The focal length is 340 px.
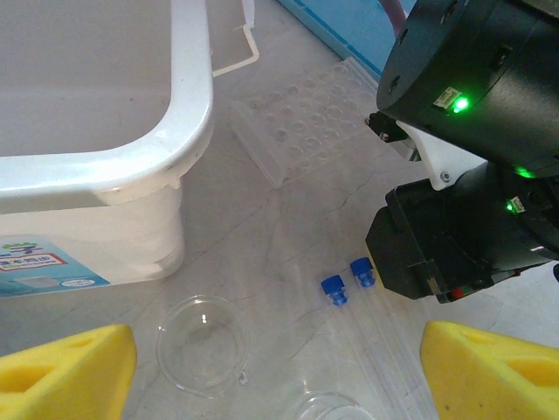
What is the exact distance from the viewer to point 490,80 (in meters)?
0.094

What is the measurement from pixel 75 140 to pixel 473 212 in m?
0.299

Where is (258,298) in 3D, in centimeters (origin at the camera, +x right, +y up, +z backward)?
(-1.1, -6.4, -25.1)

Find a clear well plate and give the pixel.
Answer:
[306,131]

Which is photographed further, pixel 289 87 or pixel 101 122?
pixel 289 87

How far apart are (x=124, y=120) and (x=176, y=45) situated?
0.216 meters

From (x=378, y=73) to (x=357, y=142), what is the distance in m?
0.099

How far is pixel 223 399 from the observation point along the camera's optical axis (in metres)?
0.219

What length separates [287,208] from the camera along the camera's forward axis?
0.287 metres

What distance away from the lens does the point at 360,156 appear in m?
0.322

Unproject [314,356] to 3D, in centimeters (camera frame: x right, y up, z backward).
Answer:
(2.7, -10.1, -23.8)

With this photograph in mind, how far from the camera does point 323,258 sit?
271mm

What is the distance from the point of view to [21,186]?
84 millimetres

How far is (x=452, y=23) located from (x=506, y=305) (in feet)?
0.855

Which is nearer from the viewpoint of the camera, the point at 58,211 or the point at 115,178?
the point at 115,178

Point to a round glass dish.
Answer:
(201,354)

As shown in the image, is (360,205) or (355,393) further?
(360,205)

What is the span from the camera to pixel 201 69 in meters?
0.111

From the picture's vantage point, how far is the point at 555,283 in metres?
0.287
